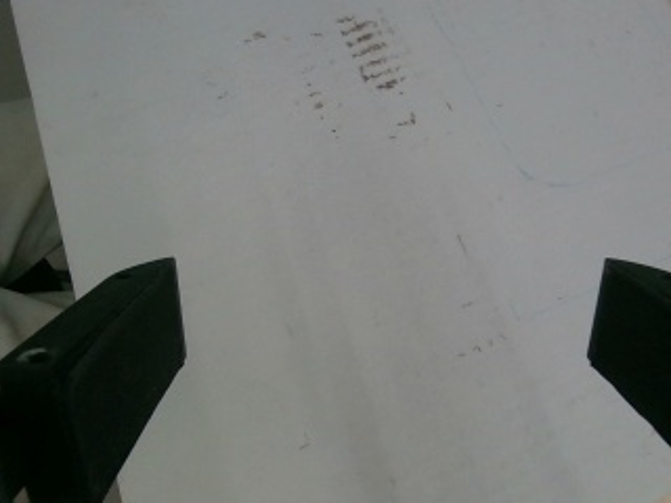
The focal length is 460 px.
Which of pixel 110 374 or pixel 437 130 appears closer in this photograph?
pixel 110 374

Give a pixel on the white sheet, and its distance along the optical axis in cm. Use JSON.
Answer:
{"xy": [319, 260], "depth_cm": 28.9}

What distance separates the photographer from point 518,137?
0.326m

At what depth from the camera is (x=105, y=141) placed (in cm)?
30.4

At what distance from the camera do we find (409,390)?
0.879 ft

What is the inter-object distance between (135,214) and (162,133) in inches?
2.38

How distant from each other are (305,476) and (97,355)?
0.216 meters

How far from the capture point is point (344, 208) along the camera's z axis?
0.986 ft

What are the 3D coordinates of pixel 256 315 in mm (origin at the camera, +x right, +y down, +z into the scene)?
(-47, 39, 276)

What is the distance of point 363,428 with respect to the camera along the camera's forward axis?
0.260 meters

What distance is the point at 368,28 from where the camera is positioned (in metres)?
0.347

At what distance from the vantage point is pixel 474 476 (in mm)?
256

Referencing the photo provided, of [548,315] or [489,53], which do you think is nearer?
[548,315]

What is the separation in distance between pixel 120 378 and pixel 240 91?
0.938 feet

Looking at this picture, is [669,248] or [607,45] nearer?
[669,248]

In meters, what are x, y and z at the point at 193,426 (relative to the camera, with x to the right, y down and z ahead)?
(-0.079, 0.098, 0.255)

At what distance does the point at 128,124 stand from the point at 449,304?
9.62 inches

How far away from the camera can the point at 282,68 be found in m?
0.330
